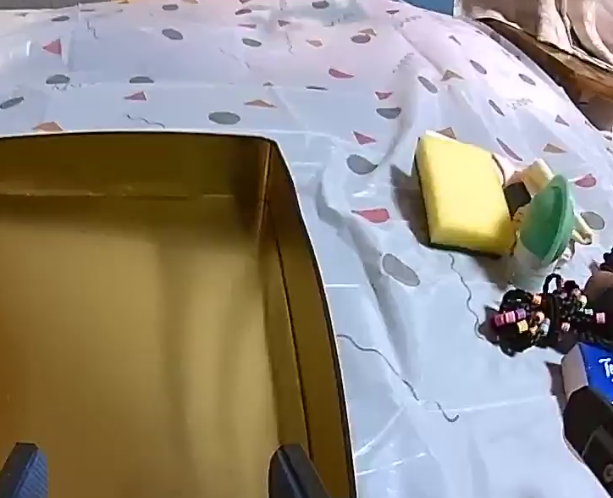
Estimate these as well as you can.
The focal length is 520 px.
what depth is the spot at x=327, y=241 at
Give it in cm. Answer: ~36.7 centimeters
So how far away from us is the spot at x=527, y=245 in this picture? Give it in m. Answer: ~0.372 meters
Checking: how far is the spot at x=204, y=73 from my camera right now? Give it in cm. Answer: ~63.0 centimeters
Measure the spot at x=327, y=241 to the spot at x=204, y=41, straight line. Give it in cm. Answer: ~46.2 centimeters
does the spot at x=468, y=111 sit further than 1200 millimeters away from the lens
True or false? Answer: false
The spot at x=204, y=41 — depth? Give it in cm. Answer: ~69.4 centimeters
